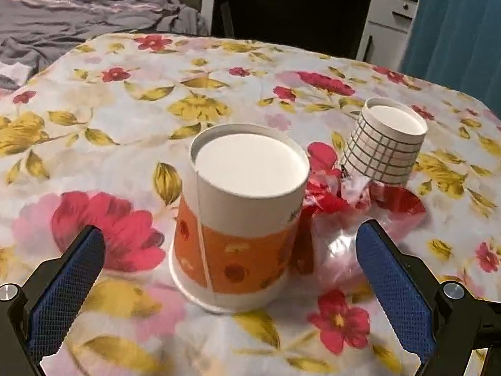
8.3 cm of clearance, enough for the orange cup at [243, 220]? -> yes
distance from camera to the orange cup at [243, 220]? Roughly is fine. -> 12 cm
